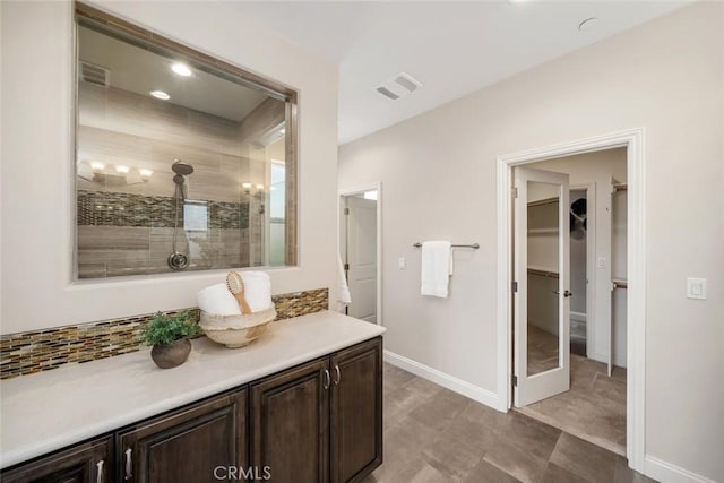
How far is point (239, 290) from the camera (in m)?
1.384
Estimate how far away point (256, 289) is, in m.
1.443
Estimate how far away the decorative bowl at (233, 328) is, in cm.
131.5
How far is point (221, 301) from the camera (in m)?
1.325
